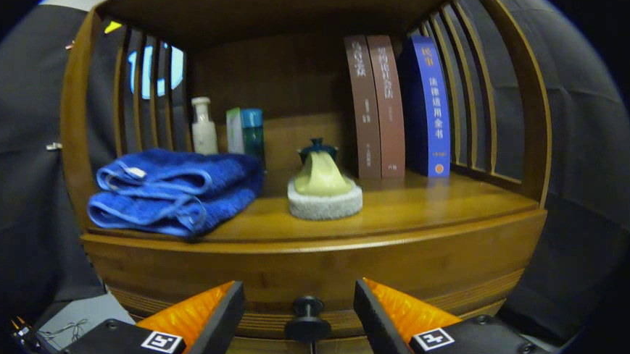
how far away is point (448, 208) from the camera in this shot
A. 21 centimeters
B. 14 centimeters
A.
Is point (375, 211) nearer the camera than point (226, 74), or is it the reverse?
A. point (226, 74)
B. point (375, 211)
B.
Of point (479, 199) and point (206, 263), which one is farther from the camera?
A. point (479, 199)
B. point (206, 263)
A.
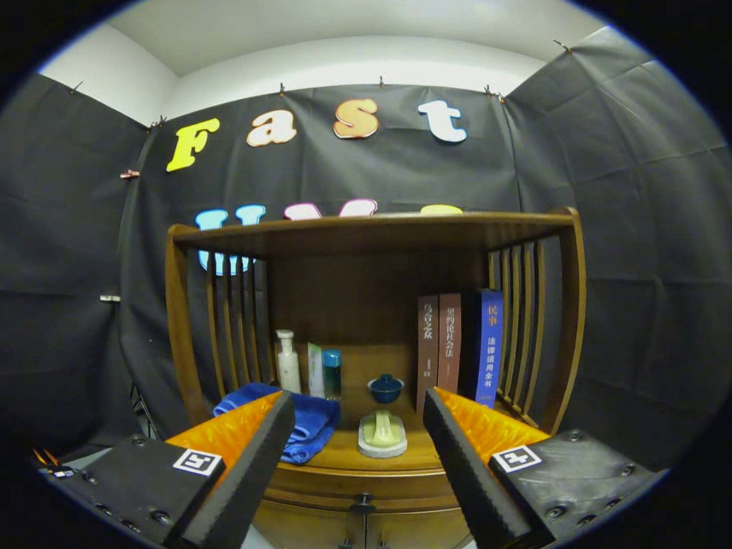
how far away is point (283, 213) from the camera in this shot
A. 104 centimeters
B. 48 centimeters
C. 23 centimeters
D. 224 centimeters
A.
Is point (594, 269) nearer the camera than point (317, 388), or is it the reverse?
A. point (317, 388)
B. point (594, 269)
A.
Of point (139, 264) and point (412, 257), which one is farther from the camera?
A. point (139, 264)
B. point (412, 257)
A.
